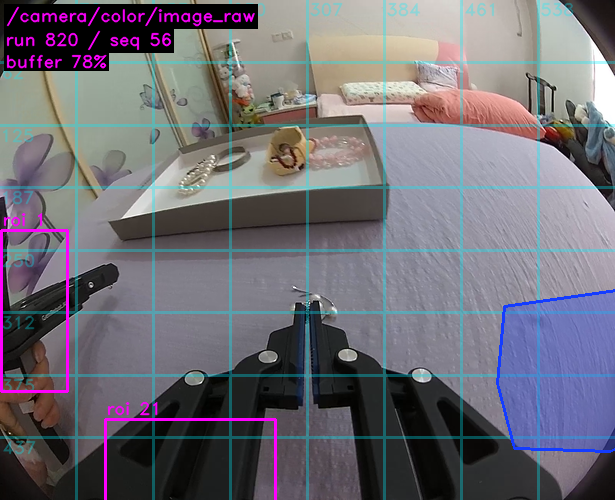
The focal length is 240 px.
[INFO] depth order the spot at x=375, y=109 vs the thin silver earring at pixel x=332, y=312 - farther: The spot at x=375, y=109.
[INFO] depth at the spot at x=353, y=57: 1513 mm.
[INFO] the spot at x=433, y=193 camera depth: 208 mm.
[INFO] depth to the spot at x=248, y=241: 202 mm.
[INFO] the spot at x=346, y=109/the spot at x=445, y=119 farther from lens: The spot at x=346, y=109.
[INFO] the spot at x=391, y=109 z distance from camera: 1329 mm.
